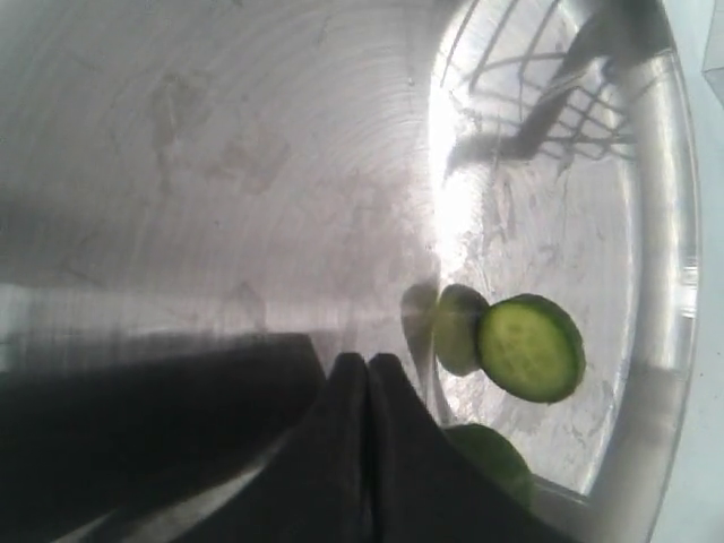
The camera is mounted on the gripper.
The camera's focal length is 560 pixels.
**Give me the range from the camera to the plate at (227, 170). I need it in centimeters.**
About 10.8 centimeters.

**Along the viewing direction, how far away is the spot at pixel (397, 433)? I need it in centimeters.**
I'd estimate 8.3 centimeters.

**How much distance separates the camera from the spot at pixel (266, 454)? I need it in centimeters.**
It's roughly 11.3 centimeters from the lens.

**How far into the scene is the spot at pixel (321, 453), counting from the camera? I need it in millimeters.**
Estimated at 78 millimeters.

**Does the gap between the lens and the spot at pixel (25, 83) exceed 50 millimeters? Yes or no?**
yes

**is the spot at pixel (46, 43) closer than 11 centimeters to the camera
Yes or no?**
yes

